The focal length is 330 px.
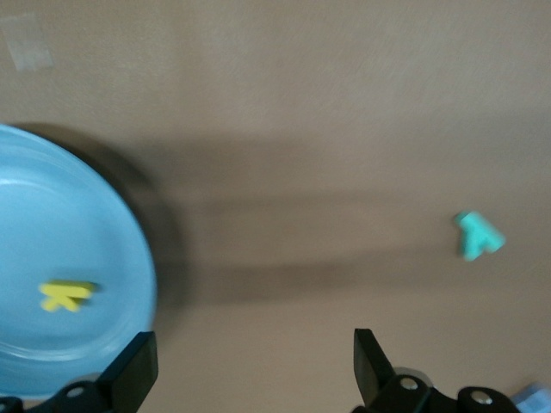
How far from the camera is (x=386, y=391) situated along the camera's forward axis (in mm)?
101

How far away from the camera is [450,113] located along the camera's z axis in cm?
20.7

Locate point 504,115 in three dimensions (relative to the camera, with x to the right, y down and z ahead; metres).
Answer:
(0.141, -0.059, 0.206)

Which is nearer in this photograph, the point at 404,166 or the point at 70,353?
the point at 404,166

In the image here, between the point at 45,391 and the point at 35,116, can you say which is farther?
the point at 45,391

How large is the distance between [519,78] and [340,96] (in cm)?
10.8

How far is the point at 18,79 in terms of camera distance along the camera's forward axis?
0.674 feet

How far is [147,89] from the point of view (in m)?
0.206

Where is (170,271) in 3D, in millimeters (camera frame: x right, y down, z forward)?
(-78, 44, 241)

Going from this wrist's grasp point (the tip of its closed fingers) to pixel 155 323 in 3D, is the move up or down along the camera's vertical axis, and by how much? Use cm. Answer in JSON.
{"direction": "down", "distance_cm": 2.4}

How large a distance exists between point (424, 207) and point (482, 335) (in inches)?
4.58

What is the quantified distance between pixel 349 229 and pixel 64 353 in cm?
23.3

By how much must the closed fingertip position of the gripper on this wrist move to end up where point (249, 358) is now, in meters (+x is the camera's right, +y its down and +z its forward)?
(-0.012, 0.054, 0.097)

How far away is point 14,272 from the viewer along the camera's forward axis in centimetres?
23.8

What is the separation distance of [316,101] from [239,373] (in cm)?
21.5

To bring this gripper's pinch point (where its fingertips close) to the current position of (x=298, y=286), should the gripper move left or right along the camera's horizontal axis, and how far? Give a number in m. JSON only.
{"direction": "right", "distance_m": 0.025}

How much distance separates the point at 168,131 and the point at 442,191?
0.184 meters

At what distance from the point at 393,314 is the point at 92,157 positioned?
0.239 metres

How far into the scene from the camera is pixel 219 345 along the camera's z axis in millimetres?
258

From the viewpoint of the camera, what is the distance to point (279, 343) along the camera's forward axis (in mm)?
257

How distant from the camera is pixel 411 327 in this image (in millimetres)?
251

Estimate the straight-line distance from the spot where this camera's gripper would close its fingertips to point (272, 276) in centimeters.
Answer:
7.8

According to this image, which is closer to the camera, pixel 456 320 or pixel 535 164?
pixel 535 164

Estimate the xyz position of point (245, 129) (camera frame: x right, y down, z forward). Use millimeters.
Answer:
(-21, -51, 212)

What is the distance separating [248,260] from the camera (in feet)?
0.779
